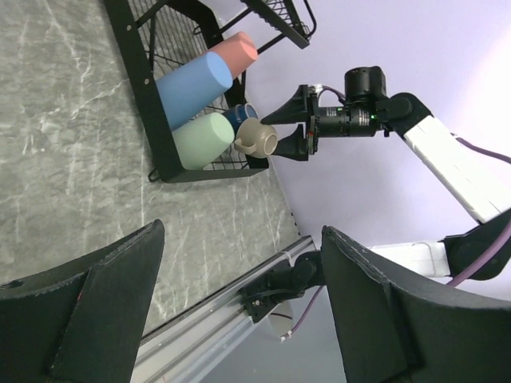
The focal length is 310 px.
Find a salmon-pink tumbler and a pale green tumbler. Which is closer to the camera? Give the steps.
Salmon-pink tumbler: at (236, 49), depth ≈ 58.7 cm
Pale green tumbler: at (203, 139), depth ≈ 45.9 cm
Compare the depths: 45.9 < 58.7
Answer: pale green tumbler
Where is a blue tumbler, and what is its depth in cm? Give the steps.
Pixel: (187, 89)
Endpoints: (181, 66), (205, 107)
Size in pixels = √((205 - 181)² + (107 - 66)²) = 48 px
True size ≈ 7.0 cm
Distance = focal length × true size / size in pixels = 310 × 7.0 / 48 = 45.2 cm
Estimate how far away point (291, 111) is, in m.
0.54
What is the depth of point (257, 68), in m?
0.94
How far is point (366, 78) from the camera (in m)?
0.55
